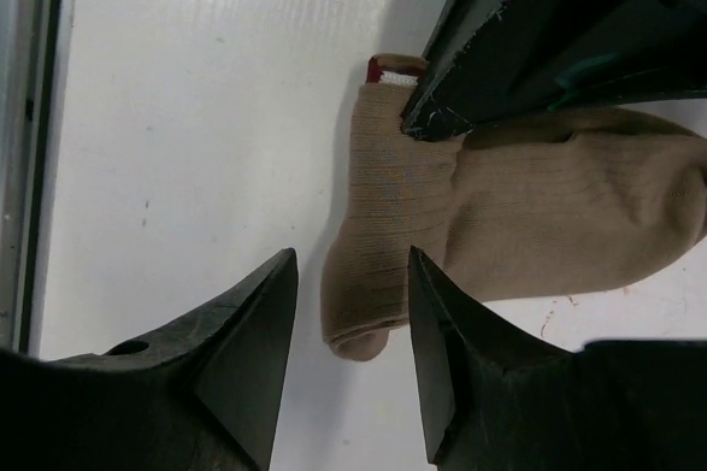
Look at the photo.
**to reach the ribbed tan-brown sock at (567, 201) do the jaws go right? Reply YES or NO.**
YES

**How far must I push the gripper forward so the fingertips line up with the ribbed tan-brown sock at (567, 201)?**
4.2 centimeters

